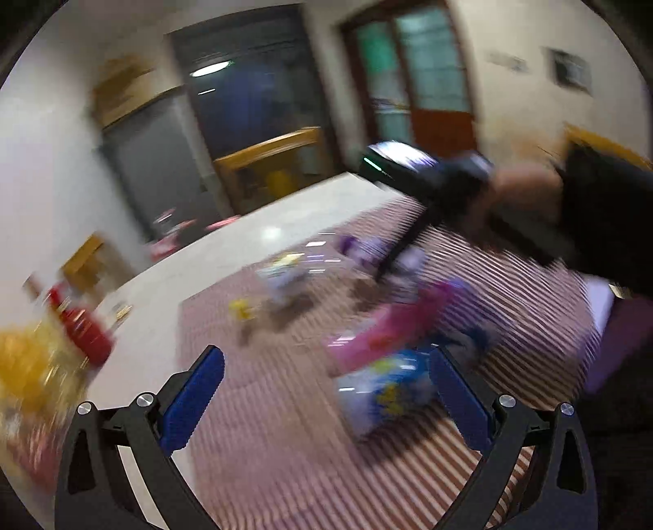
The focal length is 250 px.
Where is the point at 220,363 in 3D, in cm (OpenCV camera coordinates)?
(-4.9, 4.1, 10.7)

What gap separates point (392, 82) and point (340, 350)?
2969 millimetres

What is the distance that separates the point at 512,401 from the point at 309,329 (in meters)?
0.26

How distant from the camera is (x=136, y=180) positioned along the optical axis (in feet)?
4.21

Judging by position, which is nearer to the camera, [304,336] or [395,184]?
[395,184]

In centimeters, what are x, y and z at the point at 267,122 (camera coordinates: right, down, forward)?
(-62.0, -165.1, 231.4)

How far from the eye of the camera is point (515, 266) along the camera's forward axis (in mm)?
291

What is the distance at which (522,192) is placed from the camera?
0.15 metres

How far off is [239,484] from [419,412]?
18.4cm

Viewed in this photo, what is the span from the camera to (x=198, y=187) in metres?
1.54

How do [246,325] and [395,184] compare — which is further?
[246,325]

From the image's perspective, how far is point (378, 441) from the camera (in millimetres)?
182

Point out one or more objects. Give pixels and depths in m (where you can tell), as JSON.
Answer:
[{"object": "pink pouch", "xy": [388, 326], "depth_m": 0.231}, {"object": "blue wrapper", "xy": [388, 391], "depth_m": 0.175}, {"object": "purple pouch", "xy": [367, 248]}, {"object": "striped placemat", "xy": [285, 407], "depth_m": 0.231}]

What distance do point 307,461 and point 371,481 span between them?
6.0cm

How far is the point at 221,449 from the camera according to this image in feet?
0.66

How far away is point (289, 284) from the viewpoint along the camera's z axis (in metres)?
0.34

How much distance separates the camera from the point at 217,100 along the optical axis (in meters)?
1.90

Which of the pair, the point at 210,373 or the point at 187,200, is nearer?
the point at 210,373
